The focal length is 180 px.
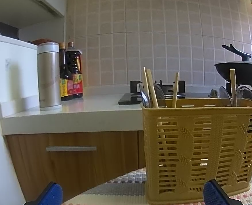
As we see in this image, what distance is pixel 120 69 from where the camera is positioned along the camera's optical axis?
3.229ft

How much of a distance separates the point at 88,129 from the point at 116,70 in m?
0.625

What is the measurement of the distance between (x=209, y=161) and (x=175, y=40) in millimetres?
878

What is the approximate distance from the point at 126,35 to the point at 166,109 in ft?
2.813

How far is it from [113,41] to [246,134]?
892mm

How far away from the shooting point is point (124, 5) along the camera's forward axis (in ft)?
3.082

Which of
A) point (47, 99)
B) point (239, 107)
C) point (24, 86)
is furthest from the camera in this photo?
point (24, 86)

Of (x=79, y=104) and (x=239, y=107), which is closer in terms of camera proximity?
(x=239, y=107)

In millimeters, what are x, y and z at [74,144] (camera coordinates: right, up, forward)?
(-132, -103, 428)

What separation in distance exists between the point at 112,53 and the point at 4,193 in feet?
2.786

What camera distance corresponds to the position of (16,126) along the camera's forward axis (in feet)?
1.383

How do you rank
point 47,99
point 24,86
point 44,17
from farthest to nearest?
point 44,17 → point 24,86 → point 47,99

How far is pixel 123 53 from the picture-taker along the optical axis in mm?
974

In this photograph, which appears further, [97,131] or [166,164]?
[97,131]

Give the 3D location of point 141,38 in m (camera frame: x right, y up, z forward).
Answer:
(0.082, 0.368, 0.959)

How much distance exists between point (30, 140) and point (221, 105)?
464 millimetres

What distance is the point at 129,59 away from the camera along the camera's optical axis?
3.199 ft

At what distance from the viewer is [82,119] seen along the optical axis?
16.10 inches

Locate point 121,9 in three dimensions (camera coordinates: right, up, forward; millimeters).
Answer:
(-32, 555, 943)

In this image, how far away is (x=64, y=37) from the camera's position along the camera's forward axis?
95.1cm

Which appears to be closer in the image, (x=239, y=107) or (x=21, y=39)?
(x=239, y=107)

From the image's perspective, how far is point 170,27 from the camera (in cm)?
94.2

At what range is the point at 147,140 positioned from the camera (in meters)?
0.216
